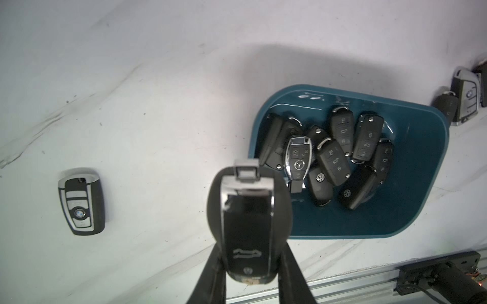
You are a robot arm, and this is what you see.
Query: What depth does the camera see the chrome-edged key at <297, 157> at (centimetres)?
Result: 21.6 centimetres
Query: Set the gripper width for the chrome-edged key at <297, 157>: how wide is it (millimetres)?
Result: 34 millimetres
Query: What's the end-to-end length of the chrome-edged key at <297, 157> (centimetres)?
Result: 7.3 centimetres
